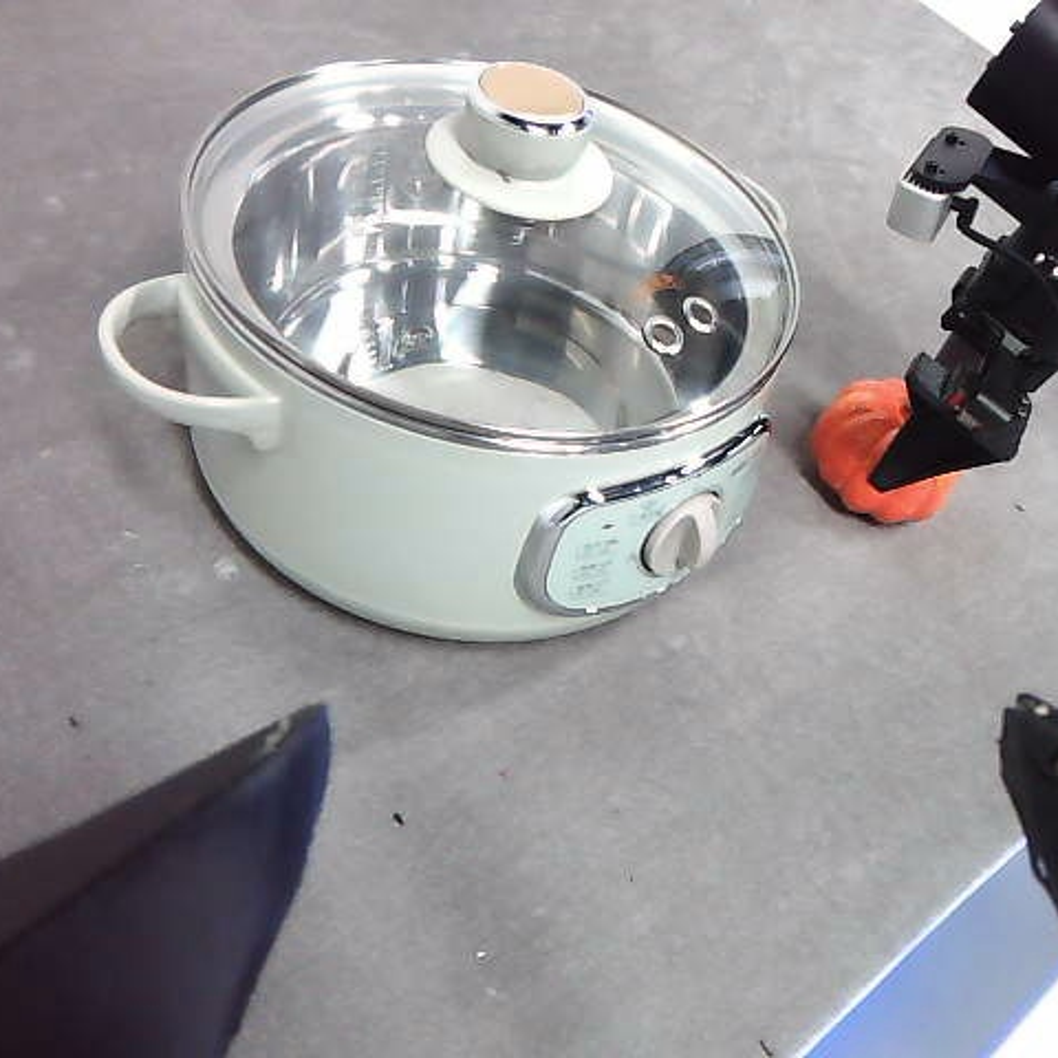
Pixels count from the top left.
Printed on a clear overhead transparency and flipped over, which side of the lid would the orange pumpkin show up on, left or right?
left
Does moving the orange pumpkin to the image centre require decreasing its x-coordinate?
yes
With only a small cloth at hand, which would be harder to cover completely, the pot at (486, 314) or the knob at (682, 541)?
the pot
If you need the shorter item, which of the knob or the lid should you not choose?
the lid
